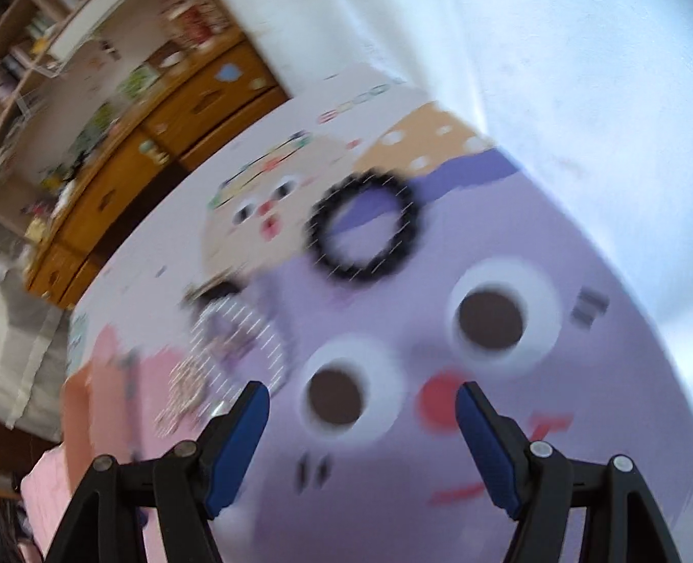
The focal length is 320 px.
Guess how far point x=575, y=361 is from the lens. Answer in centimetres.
About 13 centimetres
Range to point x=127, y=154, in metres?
About 0.64 metres
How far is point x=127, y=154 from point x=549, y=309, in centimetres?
About 93 centimetres
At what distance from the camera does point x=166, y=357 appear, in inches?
About 10 inches
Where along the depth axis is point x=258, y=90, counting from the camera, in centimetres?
About 67 centimetres
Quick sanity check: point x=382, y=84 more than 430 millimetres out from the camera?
Nope
